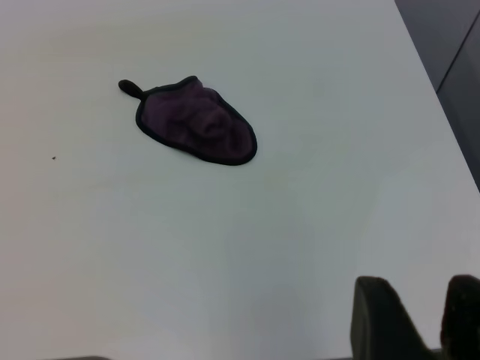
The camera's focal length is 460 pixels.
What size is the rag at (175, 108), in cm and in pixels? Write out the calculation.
Actual span ≈ 21.5 cm
Edges: (118, 86), (256, 141)
Span in the image = √((256 - 118)² + (141 - 86)²) = 149 px
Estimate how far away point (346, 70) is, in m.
0.68
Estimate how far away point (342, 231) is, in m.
0.53
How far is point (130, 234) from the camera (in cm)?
52.4
